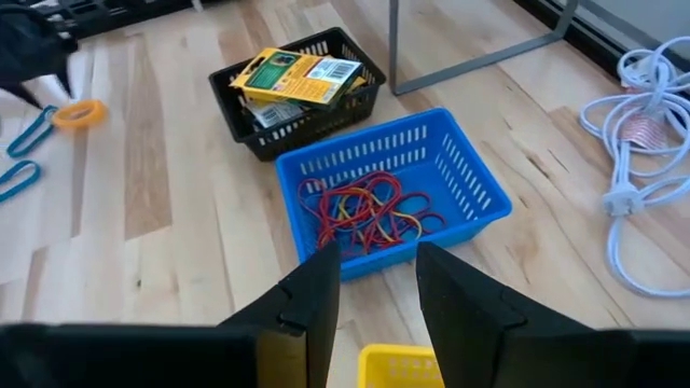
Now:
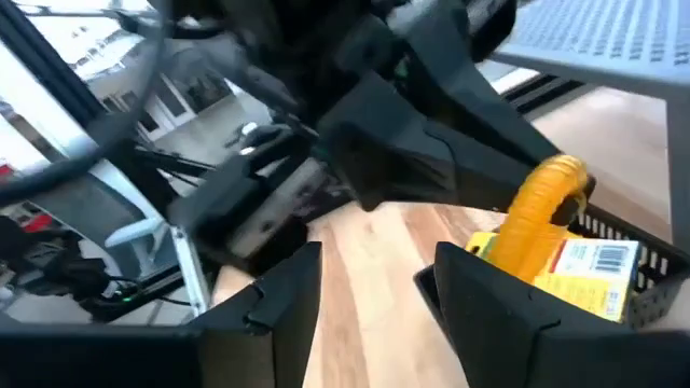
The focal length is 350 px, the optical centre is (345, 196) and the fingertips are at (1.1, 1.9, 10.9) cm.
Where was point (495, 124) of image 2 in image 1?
out of view
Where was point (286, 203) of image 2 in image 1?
out of view
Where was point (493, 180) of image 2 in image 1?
out of view
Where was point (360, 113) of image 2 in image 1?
out of view
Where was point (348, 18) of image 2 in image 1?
out of view
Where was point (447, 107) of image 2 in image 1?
out of view
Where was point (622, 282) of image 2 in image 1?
[339, 84]
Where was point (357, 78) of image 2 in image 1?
out of view
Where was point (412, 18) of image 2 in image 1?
out of view
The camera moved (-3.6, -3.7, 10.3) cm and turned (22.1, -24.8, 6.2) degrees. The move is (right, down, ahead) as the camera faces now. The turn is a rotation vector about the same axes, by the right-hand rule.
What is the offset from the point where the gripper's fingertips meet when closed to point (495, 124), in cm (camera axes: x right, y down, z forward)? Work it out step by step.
Match in image 1: out of view, so can't triangulate
Depth by eye: about 11.2 cm
Right of the camera = (x - centre x) * depth / focal length = (495 - 345) * 11.2 / 350 = 4.8 cm
Down from the camera = (y - centre y) * depth / focal length = (124 - 196) * 11.2 / 350 = -2.3 cm
Offset = (right, down, depth) - fingertips = (4.8, -2.3, 11.2) - (1.1, 1.9, 10.9) = (3.7, -4.2, 0.3) cm
If I closed now, would that point be between the fingertips? no
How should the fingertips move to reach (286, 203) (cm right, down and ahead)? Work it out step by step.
Match in image 1: out of view, so can't triangulate
Depth by eye: about 13.3 cm
Right of the camera = (x - centre x) * depth / focal length = (286 - 345) * 13.3 / 350 = -2.2 cm
Down from the camera = (y - centre y) * depth / focal length = (203 - 196) * 13.3 / 350 = 0.3 cm
Offset = (right, down, depth) - fingertips = (-2.2, 0.3, 13.3) - (1.1, 1.9, 10.9) = (-3.3, -1.6, 2.4) cm
If I closed now, would that point be between the fingertips? no
